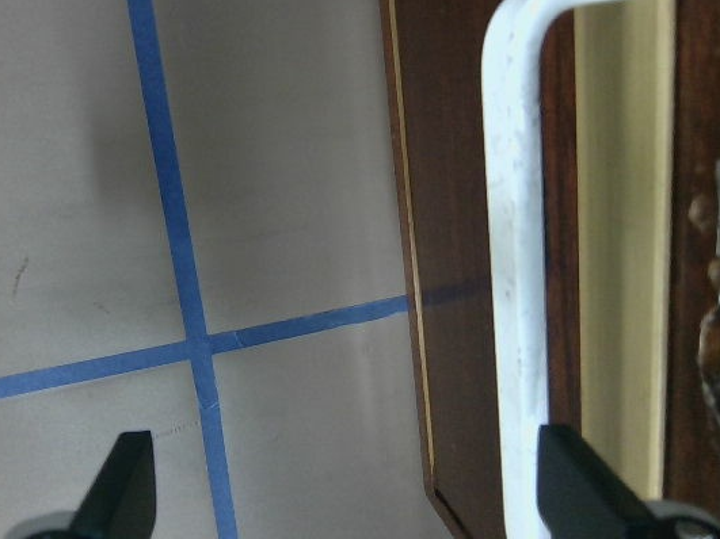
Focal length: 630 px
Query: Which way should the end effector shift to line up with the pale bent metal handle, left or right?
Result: The answer is right.
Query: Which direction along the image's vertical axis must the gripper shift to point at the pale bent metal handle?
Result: Camera frame says up.
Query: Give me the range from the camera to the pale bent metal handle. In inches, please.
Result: About 5.3 in from the camera.
